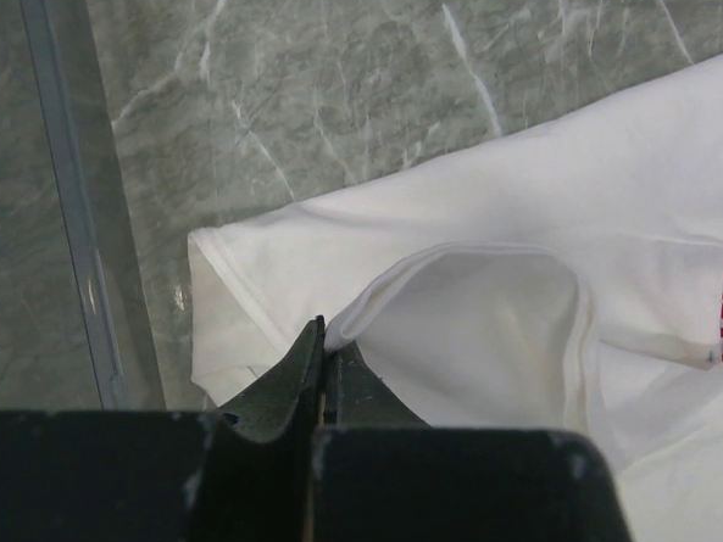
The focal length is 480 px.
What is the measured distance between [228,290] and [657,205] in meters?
0.240

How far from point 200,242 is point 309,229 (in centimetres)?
5.7

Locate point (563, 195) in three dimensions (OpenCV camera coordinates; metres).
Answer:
(0.112, -0.042, 0.265)

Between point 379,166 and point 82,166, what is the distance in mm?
150

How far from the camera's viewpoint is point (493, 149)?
26.1 cm

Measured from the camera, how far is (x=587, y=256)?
0.261 meters

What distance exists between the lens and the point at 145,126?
10.88 inches

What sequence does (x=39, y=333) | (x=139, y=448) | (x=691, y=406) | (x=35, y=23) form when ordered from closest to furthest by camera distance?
(x=139, y=448) → (x=35, y=23) → (x=691, y=406) → (x=39, y=333)

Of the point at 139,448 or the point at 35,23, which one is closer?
the point at 139,448

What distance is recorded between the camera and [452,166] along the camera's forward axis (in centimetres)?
26.3

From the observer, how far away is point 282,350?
10.37 inches

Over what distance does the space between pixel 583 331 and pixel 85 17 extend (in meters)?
0.313

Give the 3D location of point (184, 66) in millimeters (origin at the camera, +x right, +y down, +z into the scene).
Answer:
(-103, -119, 275)

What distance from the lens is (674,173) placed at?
0.856ft

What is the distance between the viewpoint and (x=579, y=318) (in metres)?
0.191

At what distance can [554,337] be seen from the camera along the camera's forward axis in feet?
0.631

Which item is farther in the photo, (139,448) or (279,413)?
(279,413)

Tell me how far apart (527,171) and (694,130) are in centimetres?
9.3

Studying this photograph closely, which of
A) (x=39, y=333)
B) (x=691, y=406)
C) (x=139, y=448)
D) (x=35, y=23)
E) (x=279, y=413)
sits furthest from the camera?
(x=39, y=333)

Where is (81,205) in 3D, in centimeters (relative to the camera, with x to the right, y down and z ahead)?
(-11.2, -2.6, 18.8)

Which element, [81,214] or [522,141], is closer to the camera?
[81,214]

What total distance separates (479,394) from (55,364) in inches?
9.84

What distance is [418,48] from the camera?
270 millimetres
